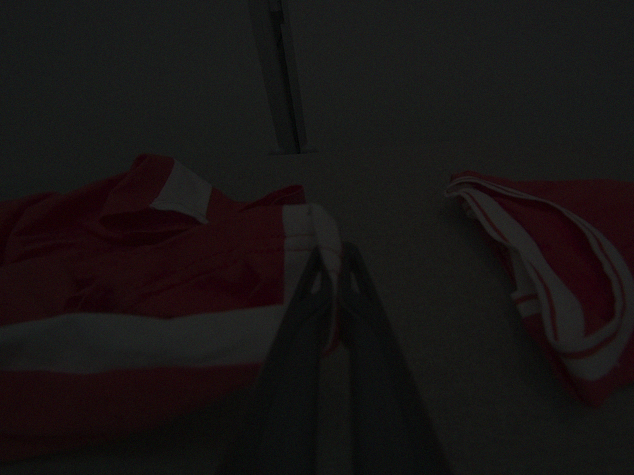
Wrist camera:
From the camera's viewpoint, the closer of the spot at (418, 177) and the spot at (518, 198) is the spot at (518, 198).
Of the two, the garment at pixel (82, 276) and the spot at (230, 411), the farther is the garment at pixel (82, 276).
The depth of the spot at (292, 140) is 684 mm.
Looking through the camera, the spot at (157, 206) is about 233 mm away.
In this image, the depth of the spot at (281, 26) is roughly 549 mm.
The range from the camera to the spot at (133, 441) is 159 mm.
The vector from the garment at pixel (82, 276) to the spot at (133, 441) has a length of 99 mm.
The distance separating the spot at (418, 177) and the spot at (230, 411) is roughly 248 mm.
